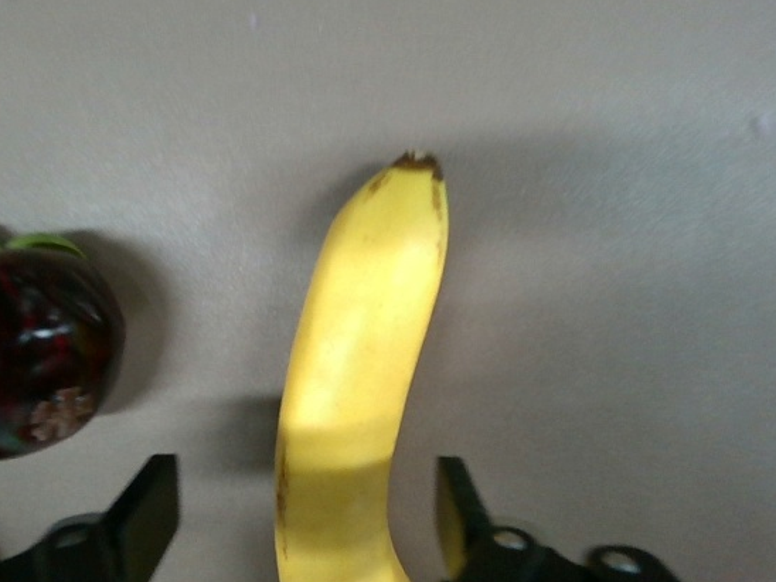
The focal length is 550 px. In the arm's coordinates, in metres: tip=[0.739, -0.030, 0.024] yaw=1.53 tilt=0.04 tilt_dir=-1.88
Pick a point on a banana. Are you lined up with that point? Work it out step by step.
Banana: pixel (378, 275)
Going straight down, the gripper lands at: (305, 495)
Gap right in the image: about 0.022 m
Gap up in the image: about 0.067 m
Image right, in the arm's axes = (cos(yaw), sin(yaw)) = (cos(1.53), sin(1.53)) = (0.041, 0.999)
Image up, in the arm's axes = (-sin(yaw), cos(yaw)) = (-0.999, 0.041)
Move = gap right * image right + gap up * image up = 0.022 * (0.041, 0.999) + 0.067 * (-0.999, 0.041) = (-0.066, 0.025) m
New position = tip + move = (0.739, -0.030) + (-0.066, 0.025) = (0.673, -0.005) m
Length of the move = sqrt((-0.066)^2 + 0.025^2) = 0.071 m
Lined up (within 0.02 m)? 0.071 >= 0.02, so no
